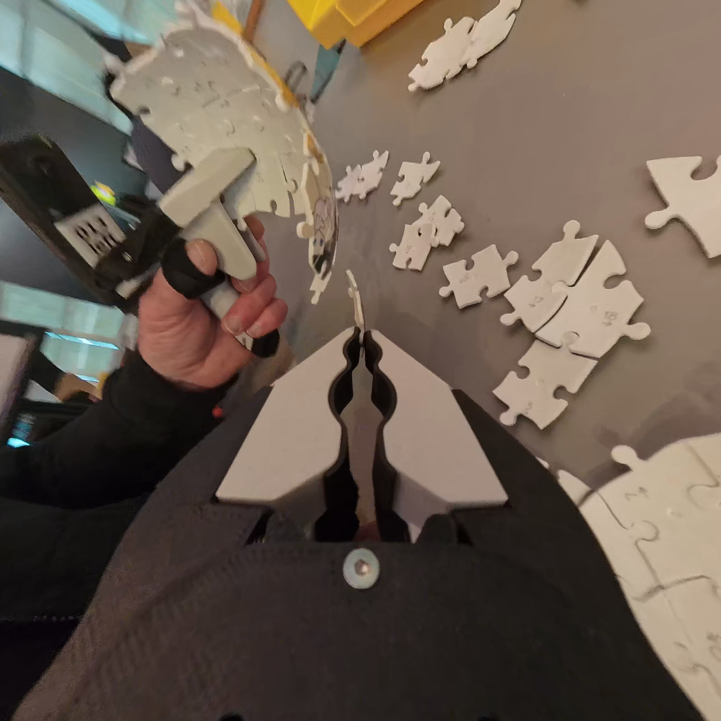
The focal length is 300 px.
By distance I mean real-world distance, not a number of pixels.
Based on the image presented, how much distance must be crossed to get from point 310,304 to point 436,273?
14.5 centimetres

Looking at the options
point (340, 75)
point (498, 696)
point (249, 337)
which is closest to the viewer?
point (498, 696)

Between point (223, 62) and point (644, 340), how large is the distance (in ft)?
0.609

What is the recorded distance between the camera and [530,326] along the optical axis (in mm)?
121

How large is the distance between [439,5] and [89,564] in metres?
0.474

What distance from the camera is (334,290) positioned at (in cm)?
25.7

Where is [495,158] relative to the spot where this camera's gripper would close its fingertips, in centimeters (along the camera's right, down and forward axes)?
(7.1, -9.2, 0.8)

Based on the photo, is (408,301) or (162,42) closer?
(162,42)

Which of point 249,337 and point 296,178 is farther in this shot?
point 249,337

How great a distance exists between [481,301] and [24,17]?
17.355 ft

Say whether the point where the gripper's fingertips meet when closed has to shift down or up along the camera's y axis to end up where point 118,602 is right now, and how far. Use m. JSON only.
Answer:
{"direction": "down", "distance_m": 0.054}

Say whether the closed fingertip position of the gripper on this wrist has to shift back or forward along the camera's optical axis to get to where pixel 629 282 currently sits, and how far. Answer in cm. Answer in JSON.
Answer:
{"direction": "back", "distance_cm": 4.9}

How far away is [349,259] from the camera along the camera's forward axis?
251mm

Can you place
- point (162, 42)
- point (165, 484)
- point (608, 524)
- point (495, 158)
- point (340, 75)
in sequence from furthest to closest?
point (340, 75) > point (495, 158) > point (162, 42) > point (608, 524) > point (165, 484)

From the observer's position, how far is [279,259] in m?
0.380

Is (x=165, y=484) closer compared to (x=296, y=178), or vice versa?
(x=165, y=484)

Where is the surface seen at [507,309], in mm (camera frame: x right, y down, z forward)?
(67, -23, 137)

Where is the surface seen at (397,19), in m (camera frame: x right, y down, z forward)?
(0.033, -0.308, 0.273)

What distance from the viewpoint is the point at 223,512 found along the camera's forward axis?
6.1 centimetres

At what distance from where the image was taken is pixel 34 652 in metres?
0.156

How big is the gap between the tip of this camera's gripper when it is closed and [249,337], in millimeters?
140

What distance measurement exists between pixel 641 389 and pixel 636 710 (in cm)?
8.9

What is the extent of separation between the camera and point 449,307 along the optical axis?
16.2cm

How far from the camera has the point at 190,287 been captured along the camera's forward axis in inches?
7.27

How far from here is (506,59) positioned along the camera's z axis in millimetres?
168

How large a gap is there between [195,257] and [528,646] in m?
0.206

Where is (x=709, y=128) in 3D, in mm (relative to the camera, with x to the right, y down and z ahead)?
(113, -75, 98)
